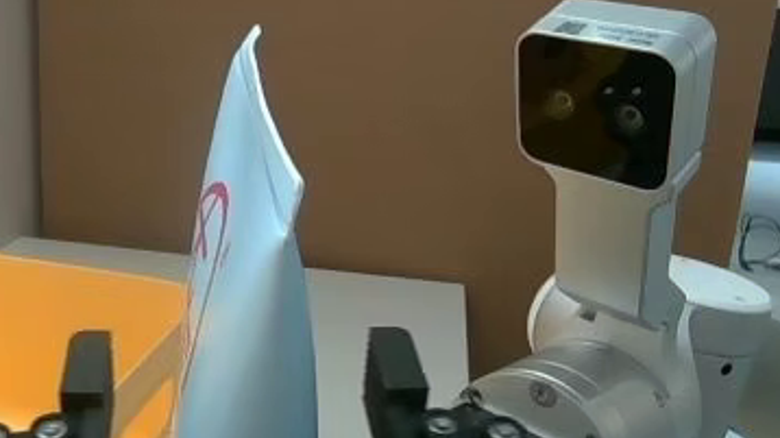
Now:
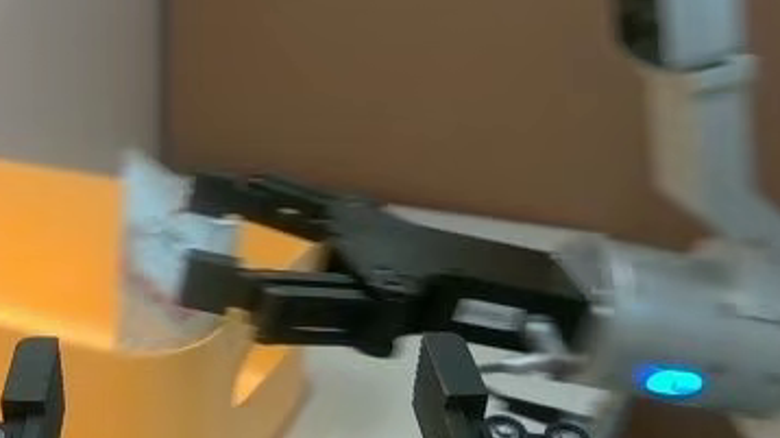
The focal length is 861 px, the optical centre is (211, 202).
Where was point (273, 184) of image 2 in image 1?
moved
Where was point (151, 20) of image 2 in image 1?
[19, 88]
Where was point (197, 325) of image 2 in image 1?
hidden
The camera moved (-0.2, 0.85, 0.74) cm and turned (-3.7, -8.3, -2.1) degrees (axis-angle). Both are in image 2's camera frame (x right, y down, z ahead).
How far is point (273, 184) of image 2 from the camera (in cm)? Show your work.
Match in image 1: it moved, so can't triangulate
Depth by eye ≈ 35.1 cm
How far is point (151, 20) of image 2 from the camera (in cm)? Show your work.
Match in image 1: (19, 88)
Lens distortion: small
With the camera's turn undone = (19, 88) rotated by (3.7, 8.3, 2.1) degrees = (151, 29)
Parallax in y = 29 − 20 = 9 px, too small to triangulate
Depth by eye ≈ 96.5 cm
